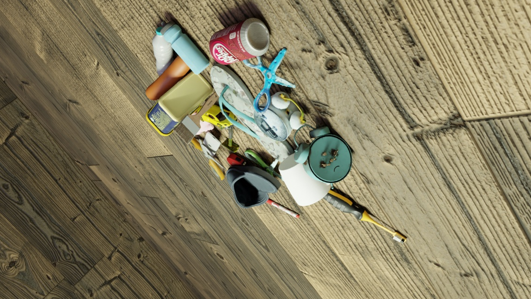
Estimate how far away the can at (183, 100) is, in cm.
98.1
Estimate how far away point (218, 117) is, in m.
0.979
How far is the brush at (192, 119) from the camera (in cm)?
93.4
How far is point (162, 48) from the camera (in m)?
0.948
